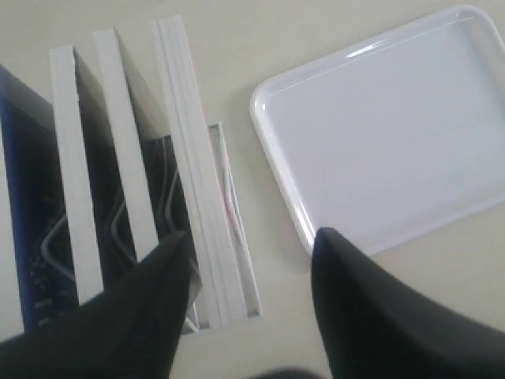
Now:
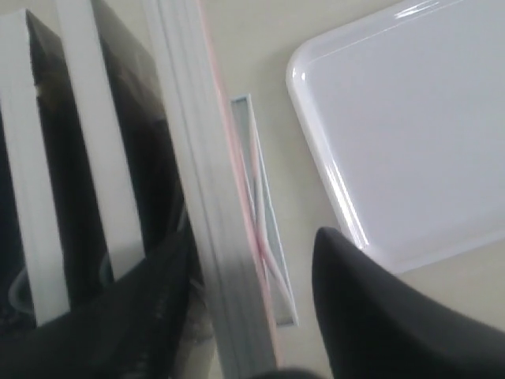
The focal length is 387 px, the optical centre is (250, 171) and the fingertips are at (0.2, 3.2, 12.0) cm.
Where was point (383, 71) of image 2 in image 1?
[328, 103]
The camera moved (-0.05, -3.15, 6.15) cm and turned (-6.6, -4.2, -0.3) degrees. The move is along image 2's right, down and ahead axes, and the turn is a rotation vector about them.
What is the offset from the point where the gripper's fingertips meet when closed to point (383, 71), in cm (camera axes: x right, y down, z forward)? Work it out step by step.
In image 1: (328, 103)
Lens distortion: small
With the camera's turn undone = (328, 103) rotated by (6.6, 4.2, 0.3) degrees = (361, 55)
Parallax in x = 361 - 383 = -22 px
Pixels from centre = 361 - 250 = 111 px
Depth = (focal length * move right - pixels from centre * move ahead) / parallax = (387 * (-0.05) - 111 * 6.15) / (-22) = (-19.35 - 682.65) / (-22) = -702 / (-22) = 31.9 cm
Right of the camera = (x - centre x) * depth / focal length = (383 - 250) * 31.9 / 387 = 11.0 cm
Down from the camera = (y - centre y) * depth / focal length = (71 - 171) * 31.9 / 387 = -8.2 cm
From the fingertips = (right, down, depth) - fingertips = (11.0, -8.2, 31.9) - (0.2, 3.2, 12.0) = (10.8, -11.4, 19.9) cm
Between the fingers? no
